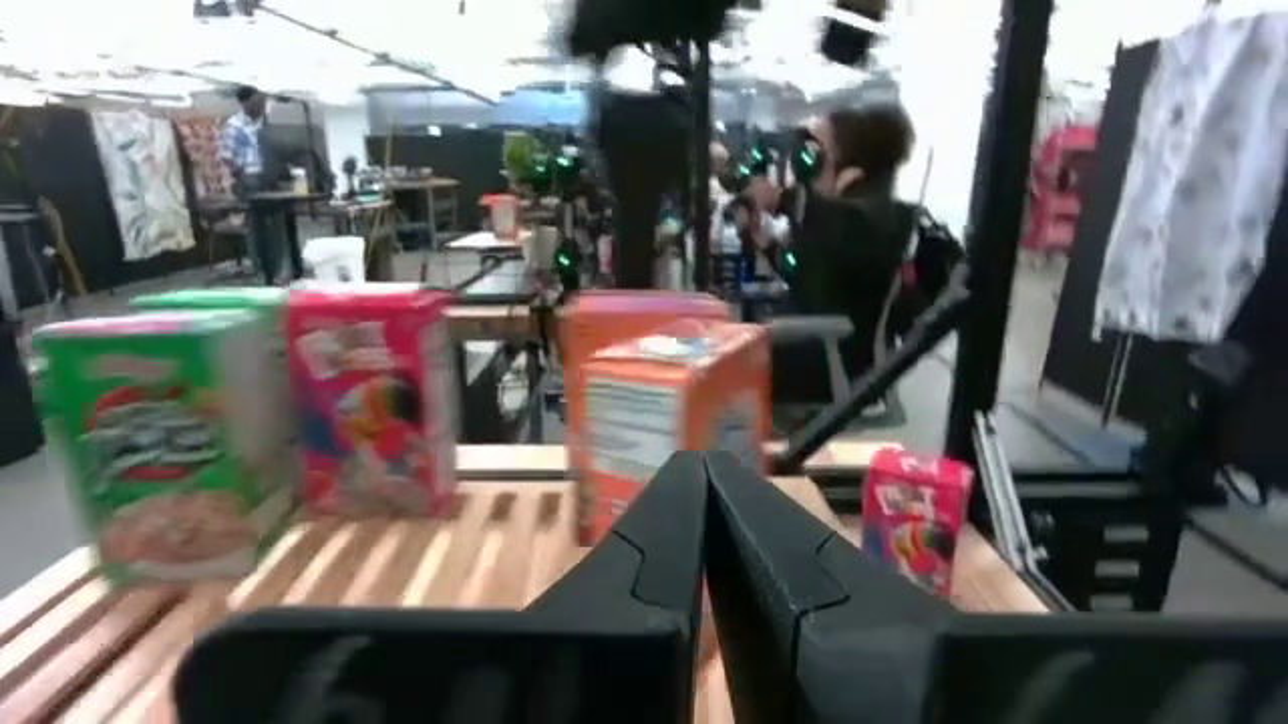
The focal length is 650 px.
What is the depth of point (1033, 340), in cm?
372.0
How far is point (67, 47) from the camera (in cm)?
416.3
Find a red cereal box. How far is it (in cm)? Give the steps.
Pixel: (373, 360)
Opposite edges: (370, 285), (376, 514)
Span in pixels = √((376 − 370)² + (514 − 285)²) = 229 px
Physical span ≈ 12.8 cm
Distance = focal length × physical span / span in pixels = 650 × 12.8 / 229 = 36.3 cm
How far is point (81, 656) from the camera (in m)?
0.26
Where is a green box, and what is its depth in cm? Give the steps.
Pixel: (157, 381)
Opposite edges: (154, 312), (183, 580)
Span in pixels = √((183 − 154)² + (580 − 312)²) = 270 px
Physical span ≈ 12.8 cm
Distance = focal length × physical span / span in pixels = 650 × 12.8 / 270 = 30.8 cm
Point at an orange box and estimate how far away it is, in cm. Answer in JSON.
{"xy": [606, 318], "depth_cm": 29.9}
